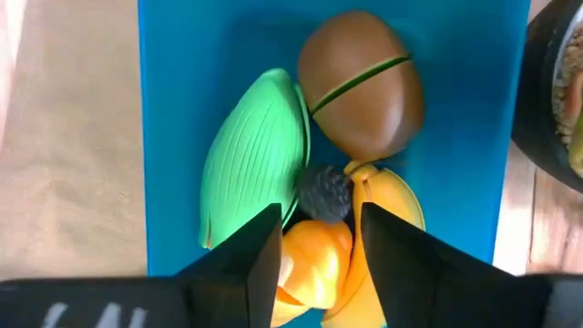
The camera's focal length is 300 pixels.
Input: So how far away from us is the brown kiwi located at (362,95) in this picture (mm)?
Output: 120 mm
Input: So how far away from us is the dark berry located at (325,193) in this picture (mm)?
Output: 133 mm
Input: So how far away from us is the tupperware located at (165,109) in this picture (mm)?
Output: 176 mm
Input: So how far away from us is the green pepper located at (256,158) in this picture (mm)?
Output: 127 mm
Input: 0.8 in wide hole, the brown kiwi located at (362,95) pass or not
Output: No
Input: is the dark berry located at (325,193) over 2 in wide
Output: No
